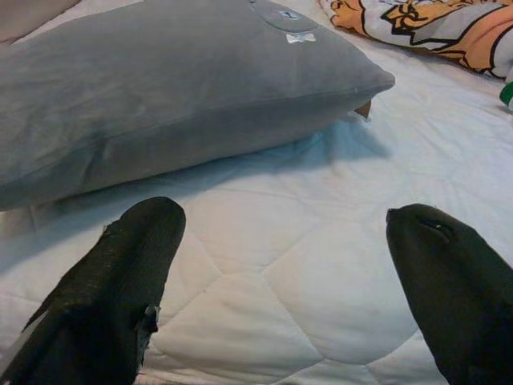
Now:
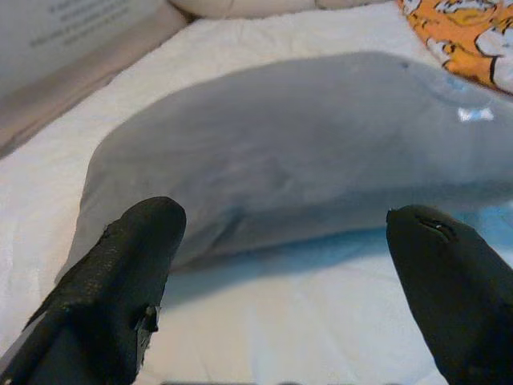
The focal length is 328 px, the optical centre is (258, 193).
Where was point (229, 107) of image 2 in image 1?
[80, 41]
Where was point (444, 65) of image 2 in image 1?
[331, 20]
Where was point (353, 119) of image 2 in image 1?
[195, 46]
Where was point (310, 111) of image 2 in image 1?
[156, 40]
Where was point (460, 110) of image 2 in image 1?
[288, 34]
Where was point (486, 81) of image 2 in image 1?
[360, 31]
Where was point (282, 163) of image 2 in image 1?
[133, 88]
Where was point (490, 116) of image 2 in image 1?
[313, 39]
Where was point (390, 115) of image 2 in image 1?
[227, 40]
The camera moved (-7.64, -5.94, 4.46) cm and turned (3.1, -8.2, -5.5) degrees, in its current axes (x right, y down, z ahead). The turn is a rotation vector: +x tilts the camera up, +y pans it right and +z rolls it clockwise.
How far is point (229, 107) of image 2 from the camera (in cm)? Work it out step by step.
Match in image 1: (80, 41)
Lens distortion: small
With the camera's turn undone = (80, 41) rotated by (-3.1, 8.2, 5.5) degrees = (153, 58)
Shift in x = 153 - 229 = -76 px
Pixels from centre = 153 - 258 = -105 px
Depth = (focal length * move right - pixels from centre * move ahead) / shift = (328 * (-7.64) - (-105) * 4.46) / (-76) = (-2505.92 - (-468.3)) / (-76) = -2037.62 / (-76) = 26.8 cm
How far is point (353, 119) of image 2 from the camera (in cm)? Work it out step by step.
Match in image 1: (195, 46)
Lens distortion: small
With the camera's turn undone = (195, 46) rotated by (-3.1, 8.2, 5.5) degrees = (256, 66)
Shift in x = 256 - 353 = -97 px
Pixels from centre = 256 - 258 = -2 px
Depth = (focal length * move right - pixels from centre * move ahead) / shift = (328 * (-7.64) - (-2) * 4.46) / (-97) = (-2505.92 - (-8.92)) / (-97) = -2497 / (-97) = 25.7 cm
